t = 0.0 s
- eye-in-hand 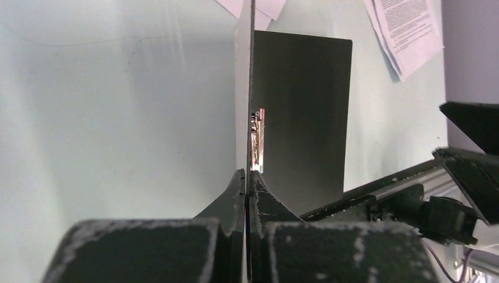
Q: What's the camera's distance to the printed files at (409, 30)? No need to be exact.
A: 59 cm.
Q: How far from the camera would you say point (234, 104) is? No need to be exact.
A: 40 cm.
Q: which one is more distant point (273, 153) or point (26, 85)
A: Point (273, 153).
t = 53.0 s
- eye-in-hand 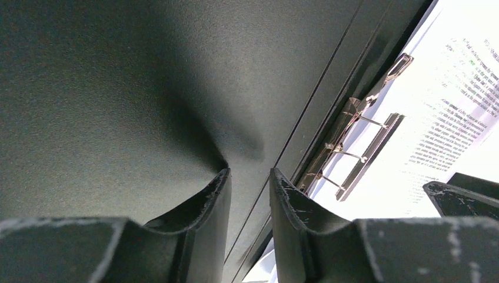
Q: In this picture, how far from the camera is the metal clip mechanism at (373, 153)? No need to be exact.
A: 16 cm.
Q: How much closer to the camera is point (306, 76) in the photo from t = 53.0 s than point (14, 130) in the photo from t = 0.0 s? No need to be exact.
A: 15 cm.
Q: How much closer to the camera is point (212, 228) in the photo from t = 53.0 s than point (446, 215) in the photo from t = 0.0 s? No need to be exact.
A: 39 cm.
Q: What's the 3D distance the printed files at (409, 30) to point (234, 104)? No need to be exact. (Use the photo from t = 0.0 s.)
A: 49 cm.
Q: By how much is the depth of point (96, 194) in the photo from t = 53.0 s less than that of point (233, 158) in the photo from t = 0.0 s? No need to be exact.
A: 28 cm.
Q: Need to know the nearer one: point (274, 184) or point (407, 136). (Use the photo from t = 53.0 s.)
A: Point (274, 184).
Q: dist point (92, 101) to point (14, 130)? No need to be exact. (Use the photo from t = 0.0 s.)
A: 8 cm.
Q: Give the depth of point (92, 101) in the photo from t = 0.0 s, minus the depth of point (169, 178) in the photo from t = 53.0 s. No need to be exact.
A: 18 cm.
